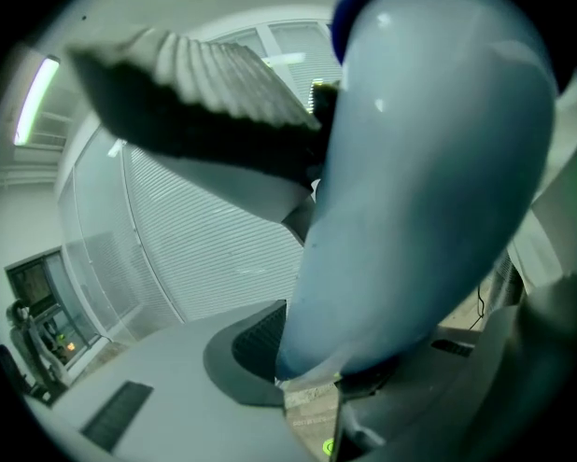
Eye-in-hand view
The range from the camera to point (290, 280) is 0.826 m.
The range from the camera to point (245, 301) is 0.853 m.
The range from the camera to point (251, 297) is 0.849 m.
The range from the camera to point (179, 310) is 0.882 m.
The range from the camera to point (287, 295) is 0.842 m.
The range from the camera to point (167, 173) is 0.686 m.
